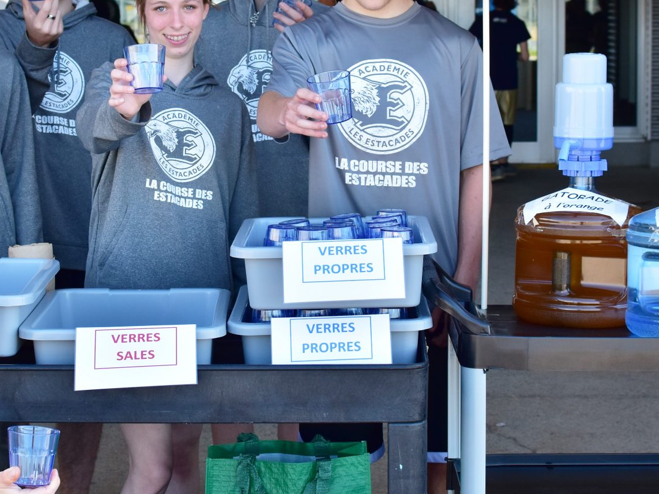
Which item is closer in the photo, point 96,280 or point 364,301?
point 364,301

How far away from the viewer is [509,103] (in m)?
11.4

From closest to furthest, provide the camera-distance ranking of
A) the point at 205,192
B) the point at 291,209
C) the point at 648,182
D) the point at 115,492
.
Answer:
the point at 205,192 < the point at 291,209 < the point at 115,492 < the point at 648,182

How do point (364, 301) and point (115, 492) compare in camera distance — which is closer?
point (364, 301)

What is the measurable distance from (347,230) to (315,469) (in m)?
0.57

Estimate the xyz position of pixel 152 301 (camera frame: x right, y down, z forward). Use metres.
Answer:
(-0.40, 0.12, 2.62)

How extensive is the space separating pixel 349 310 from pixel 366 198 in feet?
1.95

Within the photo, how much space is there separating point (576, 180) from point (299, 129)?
24.1 inches

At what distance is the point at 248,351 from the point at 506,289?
4.65 metres

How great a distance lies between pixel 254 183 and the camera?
305cm

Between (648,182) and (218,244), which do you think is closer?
(218,244)

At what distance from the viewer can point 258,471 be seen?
2.62m

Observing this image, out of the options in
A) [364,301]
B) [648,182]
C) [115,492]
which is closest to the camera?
[364,301]

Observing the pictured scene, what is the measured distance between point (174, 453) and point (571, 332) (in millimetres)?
1271

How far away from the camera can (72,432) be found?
3516mm

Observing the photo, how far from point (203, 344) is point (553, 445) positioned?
256 centimetres

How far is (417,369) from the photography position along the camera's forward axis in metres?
2.34

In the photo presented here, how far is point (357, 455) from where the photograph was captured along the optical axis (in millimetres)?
2651

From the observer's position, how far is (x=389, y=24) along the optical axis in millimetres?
2929

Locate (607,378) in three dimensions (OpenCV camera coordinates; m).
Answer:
(1.31, 0.62, 5.58)

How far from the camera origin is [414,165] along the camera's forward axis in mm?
2909

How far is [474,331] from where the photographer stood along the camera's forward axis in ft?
7.92

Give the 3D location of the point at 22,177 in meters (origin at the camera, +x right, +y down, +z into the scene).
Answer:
(-0.86, -0.19, 3.18)
